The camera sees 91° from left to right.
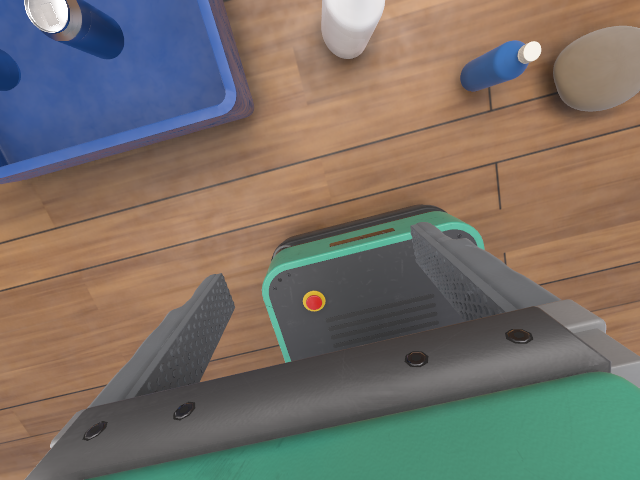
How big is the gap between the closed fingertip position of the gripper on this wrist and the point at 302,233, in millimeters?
702

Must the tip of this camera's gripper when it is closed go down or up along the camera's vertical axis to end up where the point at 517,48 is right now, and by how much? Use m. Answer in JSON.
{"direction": "up", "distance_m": 0.372}

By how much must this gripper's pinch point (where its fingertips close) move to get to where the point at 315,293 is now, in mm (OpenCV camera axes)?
(-9, 95, 472)

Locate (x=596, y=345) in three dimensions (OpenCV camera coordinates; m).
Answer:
(0.061, 0.023, 0.070)

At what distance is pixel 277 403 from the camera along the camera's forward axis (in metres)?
0.06

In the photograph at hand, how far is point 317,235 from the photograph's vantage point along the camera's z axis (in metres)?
0.77

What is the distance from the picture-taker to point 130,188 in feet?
2.77

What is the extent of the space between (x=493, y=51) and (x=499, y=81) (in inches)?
2.30

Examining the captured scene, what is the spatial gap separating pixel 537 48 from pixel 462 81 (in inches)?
8.28

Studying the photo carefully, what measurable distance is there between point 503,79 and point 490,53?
0.06 meters

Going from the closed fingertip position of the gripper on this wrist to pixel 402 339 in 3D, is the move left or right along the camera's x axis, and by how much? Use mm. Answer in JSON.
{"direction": "right", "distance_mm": 19}

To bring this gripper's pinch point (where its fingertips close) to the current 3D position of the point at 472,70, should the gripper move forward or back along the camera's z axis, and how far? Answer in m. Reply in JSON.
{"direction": "forward", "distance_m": 0.521}

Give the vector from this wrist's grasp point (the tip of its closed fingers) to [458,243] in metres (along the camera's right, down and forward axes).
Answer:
(0.060, -0.015, -0.048)

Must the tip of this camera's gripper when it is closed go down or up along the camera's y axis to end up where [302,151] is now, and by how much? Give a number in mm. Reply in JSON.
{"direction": "up", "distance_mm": 246}

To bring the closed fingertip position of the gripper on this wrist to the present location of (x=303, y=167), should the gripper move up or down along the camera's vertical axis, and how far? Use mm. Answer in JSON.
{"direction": "up", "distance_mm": 207}

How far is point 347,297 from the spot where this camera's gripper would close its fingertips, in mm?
492

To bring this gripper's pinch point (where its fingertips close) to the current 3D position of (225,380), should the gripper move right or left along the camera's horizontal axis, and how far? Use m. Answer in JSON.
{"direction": "left", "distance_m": 0.022}

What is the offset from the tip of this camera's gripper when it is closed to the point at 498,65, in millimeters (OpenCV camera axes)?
(348, -356, 431)

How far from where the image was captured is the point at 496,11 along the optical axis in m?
0.73

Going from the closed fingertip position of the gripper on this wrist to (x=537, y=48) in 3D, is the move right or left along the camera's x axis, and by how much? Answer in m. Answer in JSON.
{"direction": "right", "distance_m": 0.385}
